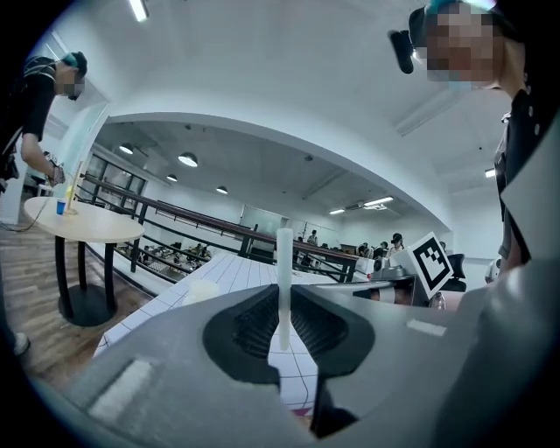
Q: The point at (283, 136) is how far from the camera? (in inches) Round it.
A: 55in
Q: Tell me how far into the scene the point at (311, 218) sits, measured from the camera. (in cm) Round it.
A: 560cm
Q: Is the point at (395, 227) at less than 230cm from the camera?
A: No
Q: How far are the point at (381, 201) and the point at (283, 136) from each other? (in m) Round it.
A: 4.07m
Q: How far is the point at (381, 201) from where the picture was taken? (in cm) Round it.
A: 377cm
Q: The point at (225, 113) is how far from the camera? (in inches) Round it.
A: 49in
